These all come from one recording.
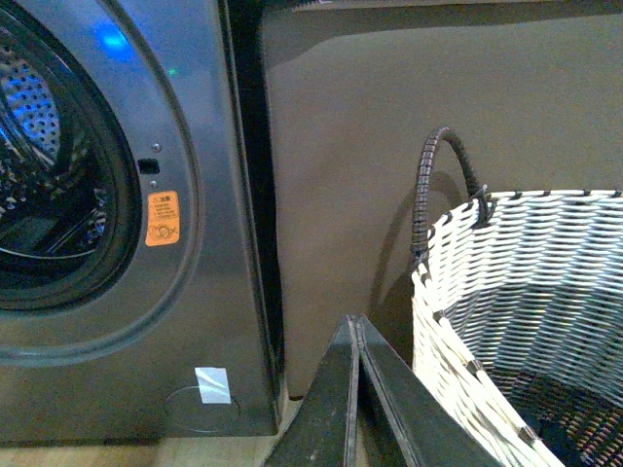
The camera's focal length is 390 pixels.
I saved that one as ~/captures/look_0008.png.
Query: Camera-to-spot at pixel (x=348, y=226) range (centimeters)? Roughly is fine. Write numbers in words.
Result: Forty-three centimetres
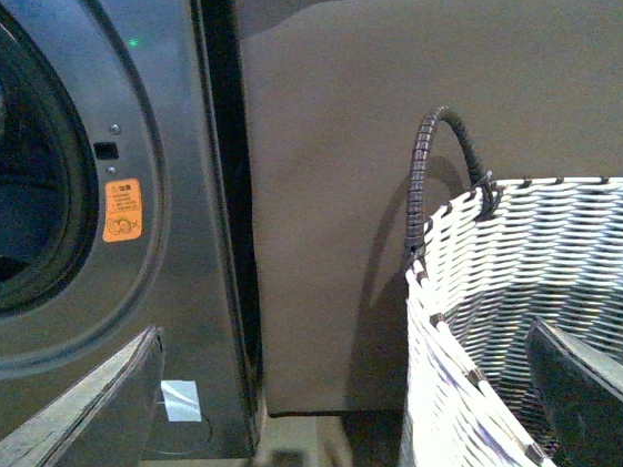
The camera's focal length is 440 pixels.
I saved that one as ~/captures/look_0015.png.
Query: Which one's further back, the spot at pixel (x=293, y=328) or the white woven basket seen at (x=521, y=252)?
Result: The spot at pixel (x=293, y=328)
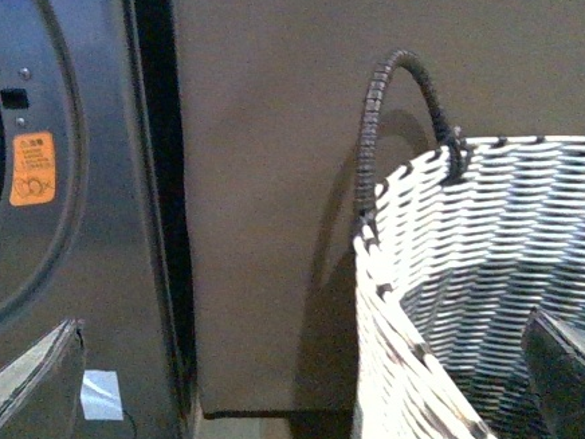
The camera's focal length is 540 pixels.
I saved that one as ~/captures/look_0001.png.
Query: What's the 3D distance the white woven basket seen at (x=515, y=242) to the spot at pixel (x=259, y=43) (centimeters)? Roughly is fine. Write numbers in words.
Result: Twenty-eight centimetres
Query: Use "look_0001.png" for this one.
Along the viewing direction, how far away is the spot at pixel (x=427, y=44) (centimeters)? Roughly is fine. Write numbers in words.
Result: Thirty-nine centimetres
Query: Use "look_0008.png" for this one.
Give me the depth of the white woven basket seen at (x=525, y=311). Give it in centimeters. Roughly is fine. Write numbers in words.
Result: Forty-eight centimetres
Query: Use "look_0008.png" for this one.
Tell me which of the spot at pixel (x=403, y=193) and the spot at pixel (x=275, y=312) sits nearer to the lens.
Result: The spot at pixel (x=403, y=193)
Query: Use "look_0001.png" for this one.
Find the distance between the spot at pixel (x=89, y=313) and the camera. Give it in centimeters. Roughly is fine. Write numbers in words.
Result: Forty-eight centimetres
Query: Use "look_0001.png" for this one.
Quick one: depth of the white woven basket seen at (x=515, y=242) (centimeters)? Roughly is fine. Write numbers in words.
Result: Forty-eight centimetres
